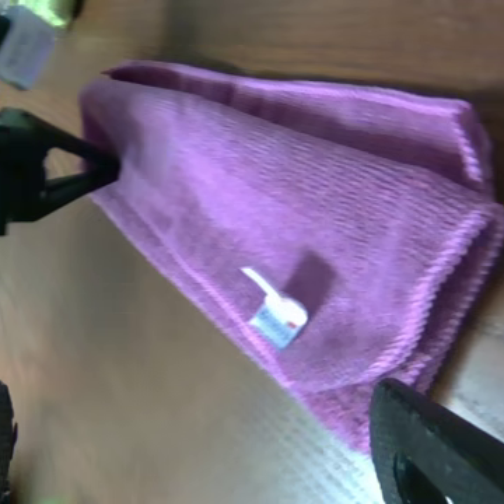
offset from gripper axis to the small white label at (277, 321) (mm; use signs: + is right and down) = (+35, +27)
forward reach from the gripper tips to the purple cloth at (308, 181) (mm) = 88
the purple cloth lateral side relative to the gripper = right
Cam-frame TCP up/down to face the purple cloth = up
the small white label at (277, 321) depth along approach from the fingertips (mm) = 77
